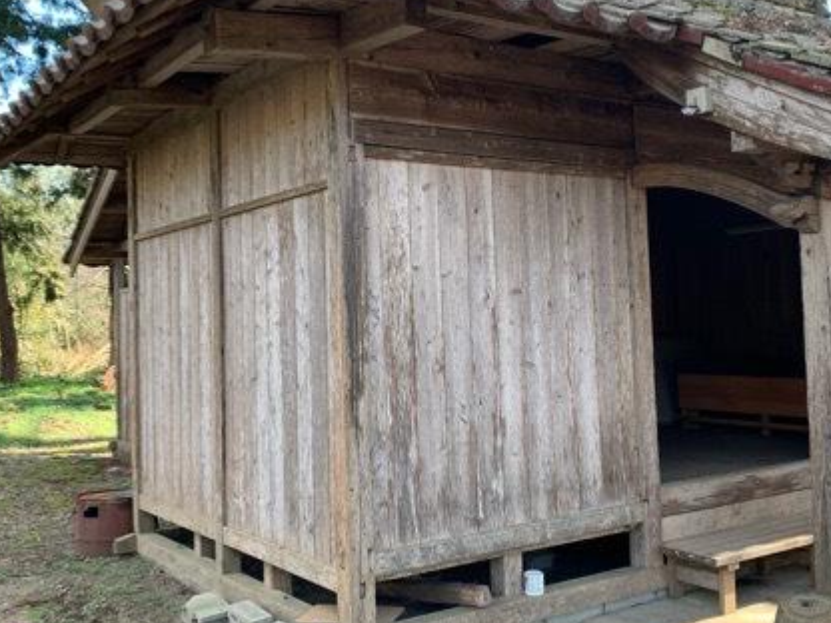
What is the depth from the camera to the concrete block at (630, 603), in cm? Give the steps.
Edges: (603, 610), (664, 593)
Real span parallel to the image plane: about 36.0 cm
Span in pixels = sqrt((664 - 603)^2 + (610 - 593)^2) = 63 px
Focal length: about 910 px
Depth = focal length * real span / span in pixels = 910 * 36.0 / 63 = 520.0 cm
